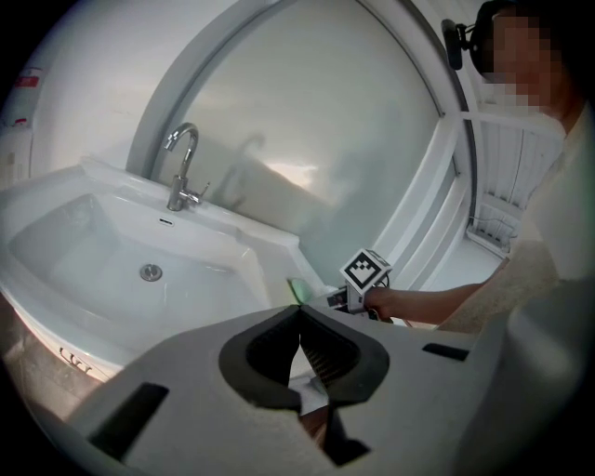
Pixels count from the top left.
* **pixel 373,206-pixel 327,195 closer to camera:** pixel 327,195
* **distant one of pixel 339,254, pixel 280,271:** pixel 339,254
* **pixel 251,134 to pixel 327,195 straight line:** 50.6 cm
